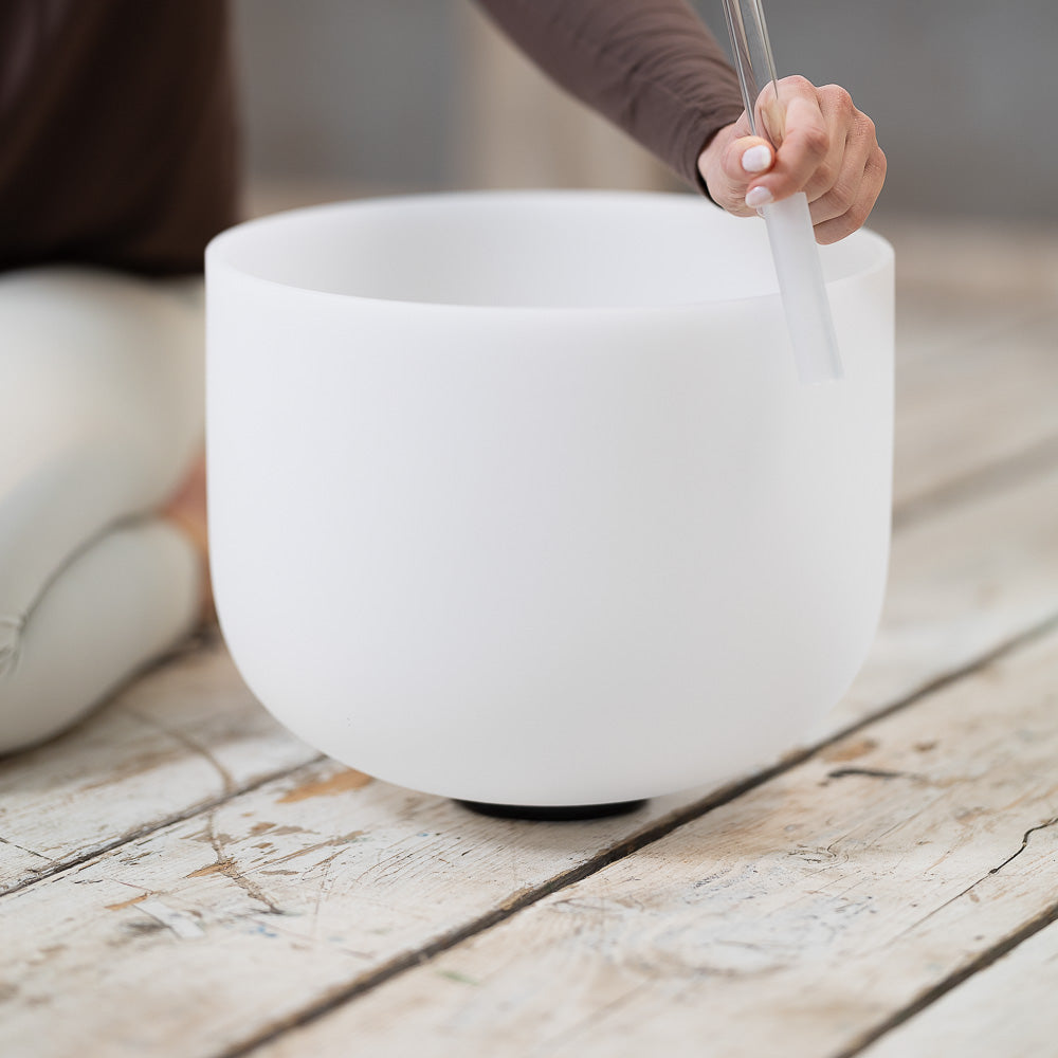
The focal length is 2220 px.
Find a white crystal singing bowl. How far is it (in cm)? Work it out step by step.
Location: (545, 489)
Edge pixels: (212, 425), (883, 558)
Apparent size = sqrt((883 - 212)^2 + (558 - 425)^2) = 684 px
Real size: about 30.0 cm
Depth = focal length * real size / apparent size = 2220 * 30.0 / 684 = 97.4 cm
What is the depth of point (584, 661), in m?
0.97
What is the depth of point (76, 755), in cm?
117.0
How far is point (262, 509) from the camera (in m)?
1.00
